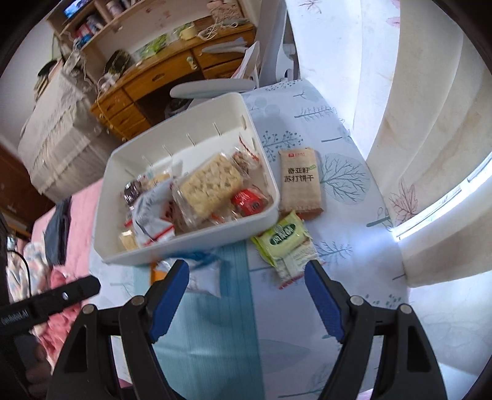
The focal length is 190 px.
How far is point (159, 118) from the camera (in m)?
1.206
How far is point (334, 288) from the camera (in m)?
0.081
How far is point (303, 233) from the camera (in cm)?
22.6
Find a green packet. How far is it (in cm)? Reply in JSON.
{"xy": [284, 237], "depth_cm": 23.2}
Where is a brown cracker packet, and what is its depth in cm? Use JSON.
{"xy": [300, 182], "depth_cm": 27.2}
